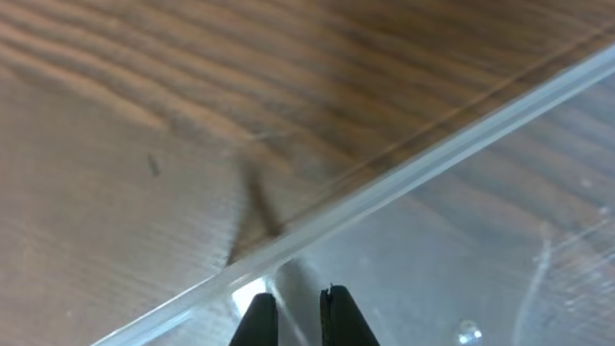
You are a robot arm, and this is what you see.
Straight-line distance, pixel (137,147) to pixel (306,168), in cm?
Approx. 7.9cm
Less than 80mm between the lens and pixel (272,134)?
Nope
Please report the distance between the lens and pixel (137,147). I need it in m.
Approx. 0.197m
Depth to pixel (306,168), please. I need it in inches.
Approx. 7.5in
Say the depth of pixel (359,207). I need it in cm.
Approx. 19.0cm
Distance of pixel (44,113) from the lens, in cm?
Approx. 19.9cm
